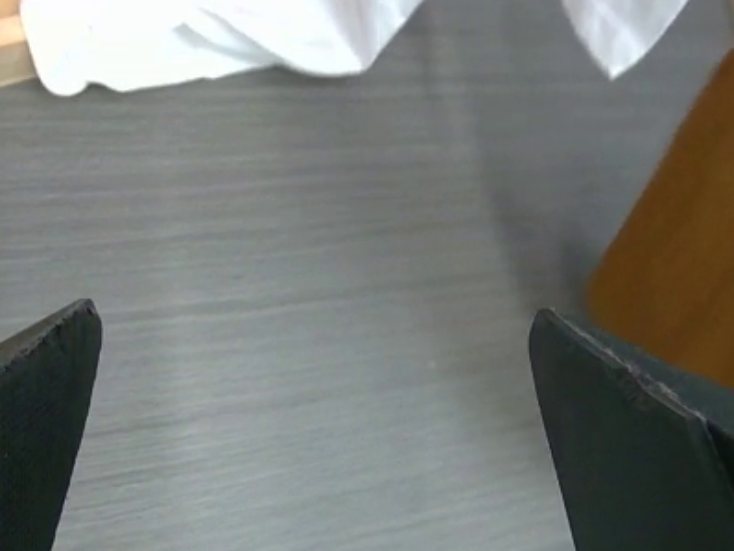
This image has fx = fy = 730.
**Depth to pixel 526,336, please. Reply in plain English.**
Close to 53.5 cm.

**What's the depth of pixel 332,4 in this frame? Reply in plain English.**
About 46.3 cm from the camera.

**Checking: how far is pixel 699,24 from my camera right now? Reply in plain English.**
Roughly 66.7 cm.

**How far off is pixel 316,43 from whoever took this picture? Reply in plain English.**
Pixel 316,43 sits about 47.2 cm away.

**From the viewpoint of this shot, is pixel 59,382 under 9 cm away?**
No

